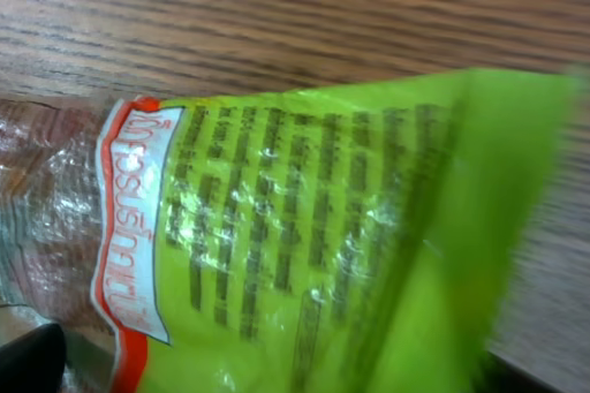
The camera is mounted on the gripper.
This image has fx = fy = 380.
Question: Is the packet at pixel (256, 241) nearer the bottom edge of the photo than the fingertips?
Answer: no

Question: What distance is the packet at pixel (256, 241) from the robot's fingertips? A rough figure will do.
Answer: 0.03 meters

